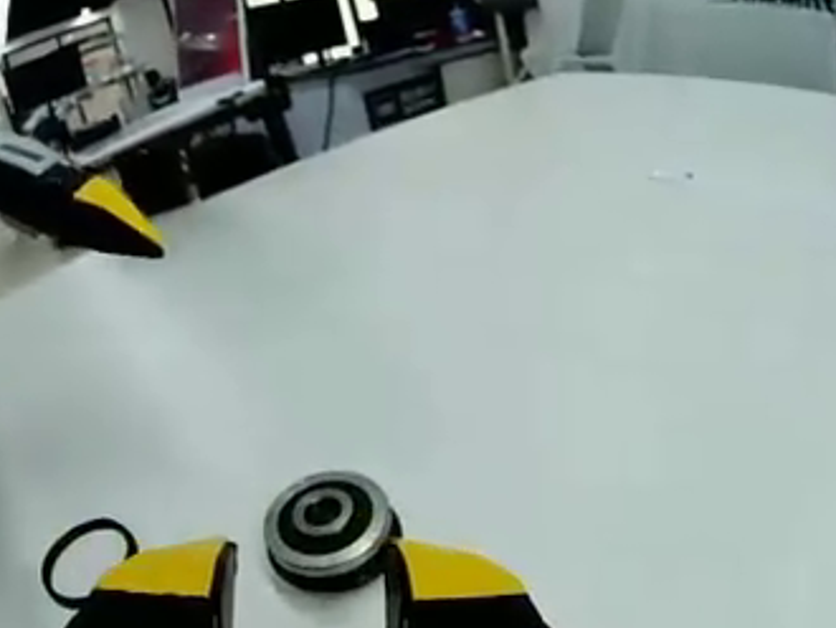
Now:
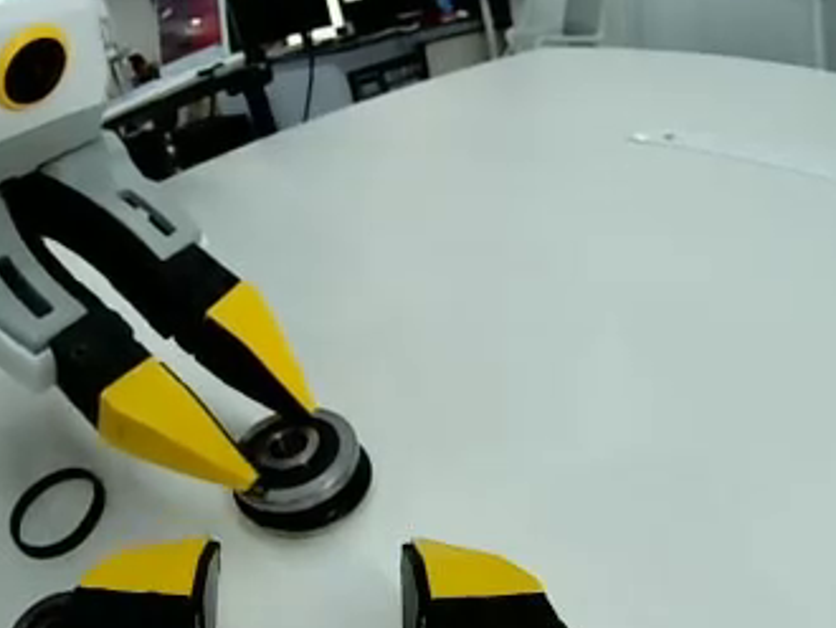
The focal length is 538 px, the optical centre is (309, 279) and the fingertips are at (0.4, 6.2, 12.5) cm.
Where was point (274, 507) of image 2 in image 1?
[309, 572]
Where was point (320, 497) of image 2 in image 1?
[353, 564]
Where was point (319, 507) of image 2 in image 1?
[352, 572]
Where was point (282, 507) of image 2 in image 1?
[316, 572]
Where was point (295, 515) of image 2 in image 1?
[328, 579]
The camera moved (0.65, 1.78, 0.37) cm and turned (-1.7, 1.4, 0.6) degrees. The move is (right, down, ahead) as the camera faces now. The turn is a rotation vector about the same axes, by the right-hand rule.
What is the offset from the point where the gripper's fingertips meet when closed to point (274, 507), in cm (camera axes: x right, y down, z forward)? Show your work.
Same point in image 1: (309, 572)
Lens distortion: too large to triangulate
Estimated depth: about 14.5 cm
Right of the camera: about -1.0 cm
Down from the camera: about 6.6 cm
Offset = (right, down, depth) - fingertips = (-1.0, 6.6, 14.5) - (0.4, 6.2, 12.5) = (-1.4, 0.4, 2.0) cm
Is that point where the fingertips would close? no
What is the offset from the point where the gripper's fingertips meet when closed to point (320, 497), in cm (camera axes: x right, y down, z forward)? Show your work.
Same point in image 1: (353, 564)
Lens distortion: too large to triangulate
Estimated depth: about 14.5 cm
Right of the camera: about 0.3 cm
Down from the camera: about 6.2 cm
Offset = (right, down, depth) - fingertips = (0.3, 6.2, 14.5) - (0.4, 6.2, 12.5) = (-0.1, 0.0, 2.0) cm
Is that point where the fingertips would close? no
